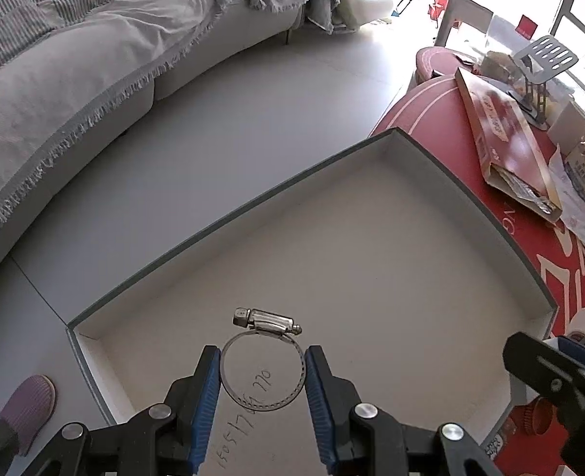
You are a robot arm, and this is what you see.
Operator: Find the distance between the point at <410, 389> and the camera. I need it in inches. Number only.
Robot: 6.3
Operator: Relative to the camera, is the point at <122, 412> nearer than the point at <395, 41>?
Robot: yes
Operator: Along the viewing direction, how far away is the point at <200, 29> in inches? Number only.
Robot: 26.1
